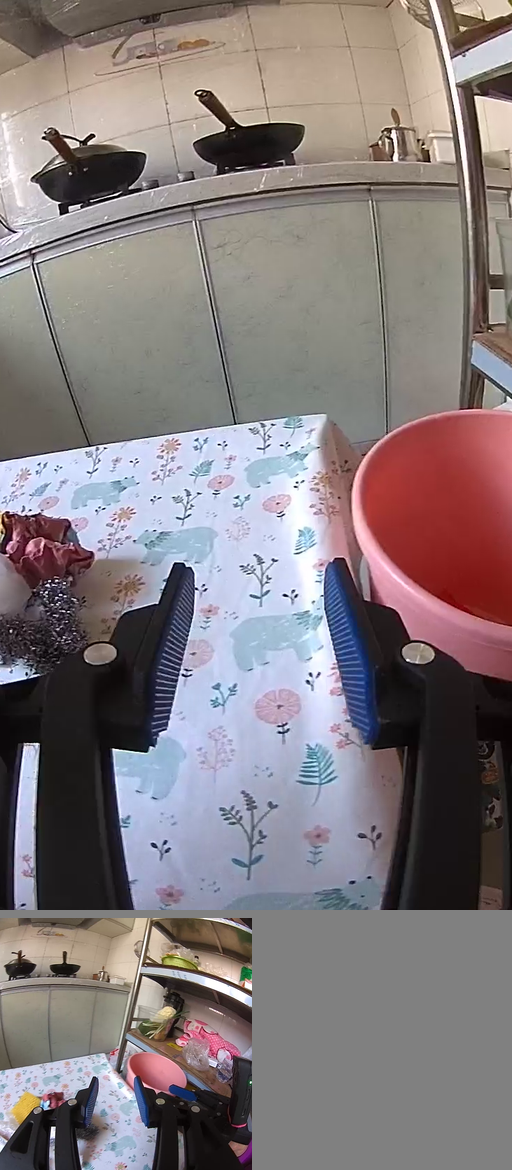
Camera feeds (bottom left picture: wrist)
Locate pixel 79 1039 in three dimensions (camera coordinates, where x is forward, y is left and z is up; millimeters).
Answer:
(1035, 426, 43)

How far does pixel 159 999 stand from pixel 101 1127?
98.4 cm

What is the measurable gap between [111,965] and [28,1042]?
130.3 cm

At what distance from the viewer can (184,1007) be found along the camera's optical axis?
0.790 metres

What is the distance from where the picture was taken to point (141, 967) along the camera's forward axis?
21.64 inches

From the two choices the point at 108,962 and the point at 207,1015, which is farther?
the point at 108,962

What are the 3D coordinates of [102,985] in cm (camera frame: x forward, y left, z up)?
(93.3, 19.8, 50.4)

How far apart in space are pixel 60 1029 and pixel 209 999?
114.6 cm

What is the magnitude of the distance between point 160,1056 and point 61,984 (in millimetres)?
810

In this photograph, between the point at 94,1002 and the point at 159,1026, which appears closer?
the point at 159,1026

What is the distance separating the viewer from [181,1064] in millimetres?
476

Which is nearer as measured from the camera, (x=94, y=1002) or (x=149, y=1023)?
(x=149, y=1023)

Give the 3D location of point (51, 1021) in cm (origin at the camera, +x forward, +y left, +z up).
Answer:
(78.3, 56.6, 18.5)

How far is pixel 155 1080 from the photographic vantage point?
0.520 m

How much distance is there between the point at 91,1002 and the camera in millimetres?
951

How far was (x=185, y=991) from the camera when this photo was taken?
75.3cm

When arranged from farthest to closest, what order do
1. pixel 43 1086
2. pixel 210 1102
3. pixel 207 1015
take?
pixel 207 1015 → pixel 43 1086 → pixel 210 1102

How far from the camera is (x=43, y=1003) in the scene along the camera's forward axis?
2.216 ft

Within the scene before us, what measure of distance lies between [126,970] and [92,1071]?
120.5 cm

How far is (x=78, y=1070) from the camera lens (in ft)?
1.174

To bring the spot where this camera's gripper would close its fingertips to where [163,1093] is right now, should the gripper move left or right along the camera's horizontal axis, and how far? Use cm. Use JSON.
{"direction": "right", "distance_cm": 7.5}

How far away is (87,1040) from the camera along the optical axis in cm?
110.1

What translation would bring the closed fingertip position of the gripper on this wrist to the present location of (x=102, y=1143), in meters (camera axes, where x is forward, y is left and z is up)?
(0.045, 0.034, -0.158)

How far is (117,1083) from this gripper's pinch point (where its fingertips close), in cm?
22.9

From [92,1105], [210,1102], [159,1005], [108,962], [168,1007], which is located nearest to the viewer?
[92,1105]

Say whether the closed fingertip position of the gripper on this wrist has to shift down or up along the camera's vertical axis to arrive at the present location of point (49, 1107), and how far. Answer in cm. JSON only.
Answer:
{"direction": "down", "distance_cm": 7.9}

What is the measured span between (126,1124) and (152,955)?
128.9 centimetres
